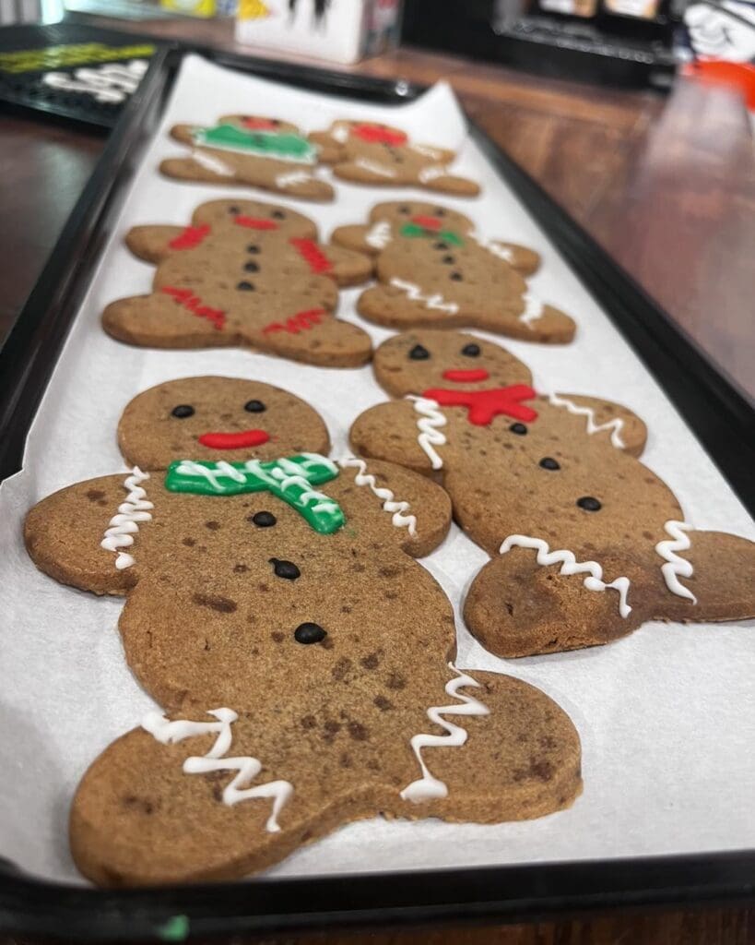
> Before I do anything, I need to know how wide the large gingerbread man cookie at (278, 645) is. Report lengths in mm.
Close to 90 millimeters.
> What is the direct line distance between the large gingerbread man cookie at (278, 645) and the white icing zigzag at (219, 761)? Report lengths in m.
approx 0.030 meters
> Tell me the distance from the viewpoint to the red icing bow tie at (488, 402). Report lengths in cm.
I'd say 34.6 centimeters.
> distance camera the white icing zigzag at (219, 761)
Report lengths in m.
Approximately 0.236 meters.
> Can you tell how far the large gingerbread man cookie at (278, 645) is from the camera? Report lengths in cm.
I'd say 26.0 centimeters.
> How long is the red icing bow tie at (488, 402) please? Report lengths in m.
Best guess, 0.028 meters.
